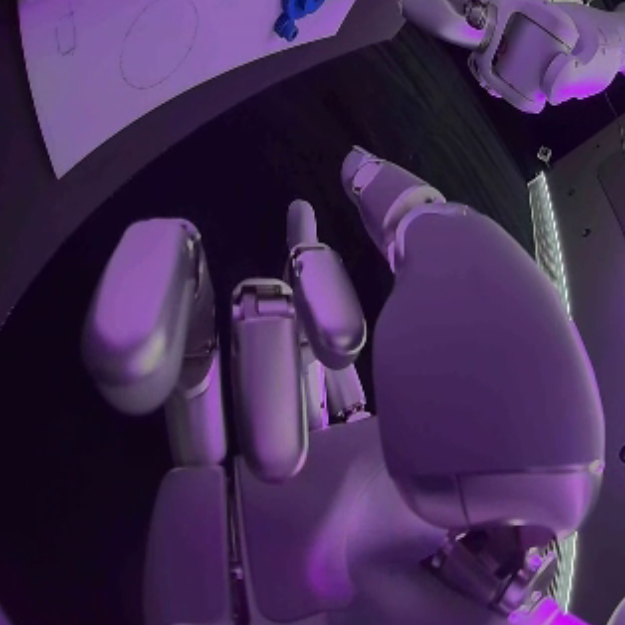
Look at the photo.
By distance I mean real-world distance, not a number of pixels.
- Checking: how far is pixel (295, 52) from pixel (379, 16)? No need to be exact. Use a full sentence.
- The 3D distance between pixel (295, 52) and pixel (379, 16) comes to 0.26 metres.
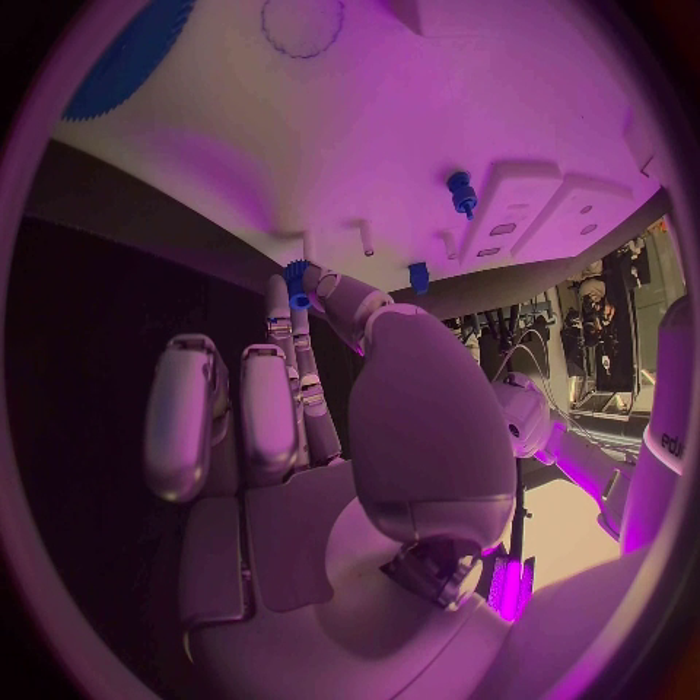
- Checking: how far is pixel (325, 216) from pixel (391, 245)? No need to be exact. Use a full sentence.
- The 3D distance between pixel (325, 216) and pixel (391, 245) comes to 0.07 metres.
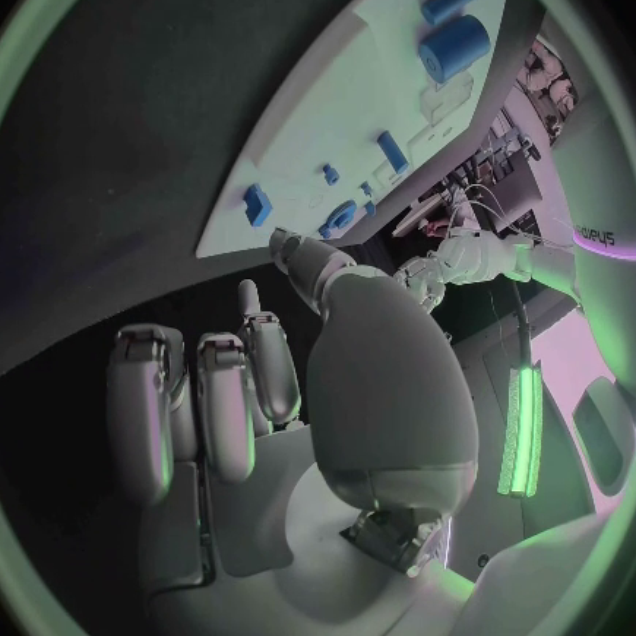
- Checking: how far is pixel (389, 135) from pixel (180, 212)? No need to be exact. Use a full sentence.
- The 3D distance between pixel (389, 135) and pixel (180, 212) comes to 0.21 metres.
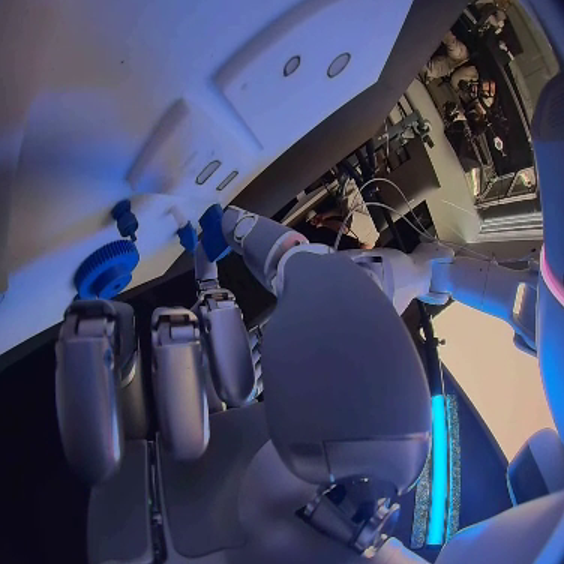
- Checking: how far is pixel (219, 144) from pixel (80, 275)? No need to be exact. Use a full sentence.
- The 3D distance between pixel (219, 144) and pixel (80, 275) comes to 0.13 metres.
